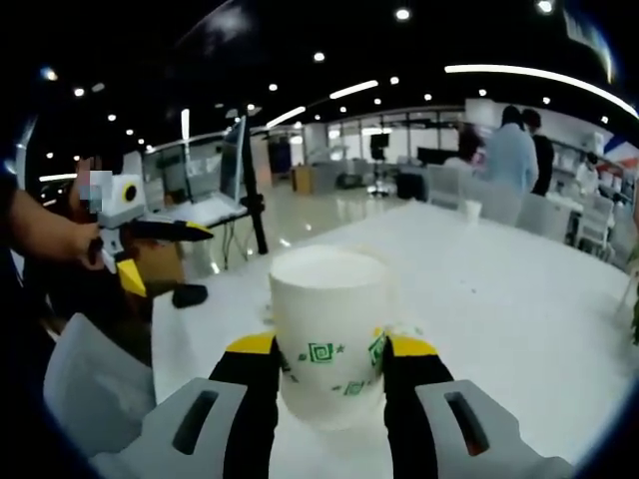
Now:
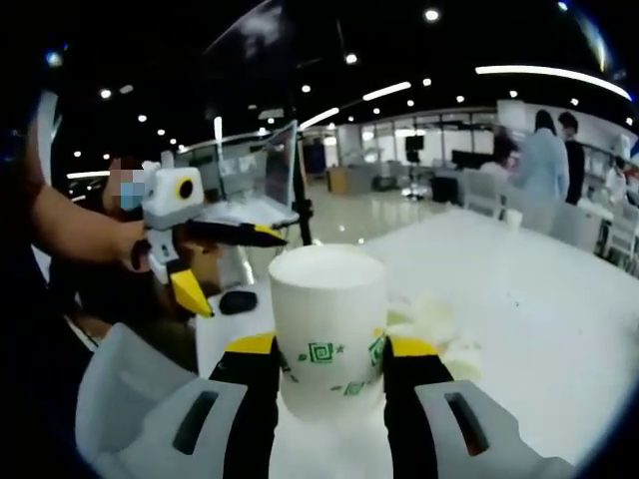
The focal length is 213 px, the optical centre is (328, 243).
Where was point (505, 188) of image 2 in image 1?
[469, 182]
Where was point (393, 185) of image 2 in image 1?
[358, 182]
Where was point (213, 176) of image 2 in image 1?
[180, 176]
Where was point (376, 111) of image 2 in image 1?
[343, 109]
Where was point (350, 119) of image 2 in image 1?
[317, 117]
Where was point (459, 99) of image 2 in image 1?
[427, 97]
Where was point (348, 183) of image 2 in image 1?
[313, 181]
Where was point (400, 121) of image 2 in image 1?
[367, 119]
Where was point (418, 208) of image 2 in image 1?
[383, 205]
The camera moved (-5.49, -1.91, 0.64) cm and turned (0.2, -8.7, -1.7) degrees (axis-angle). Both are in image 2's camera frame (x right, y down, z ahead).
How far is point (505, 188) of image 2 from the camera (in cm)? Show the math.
Same point in image 1: (469, 182)
Lens distortion: too large to triangulate
Depth by eye ~ 158.7 cm
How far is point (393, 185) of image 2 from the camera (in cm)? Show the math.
Same point in image 1: (358, 182)
Lens distortion: small
Corrected for the turn = (358, 182) rotated by (-0.2, 8.7, 1.7) degrees = (394, 182)
Parallax in y = 182 - 185 = -3 px, too small to triangulate
Depth by eye ~ 584.5 cm
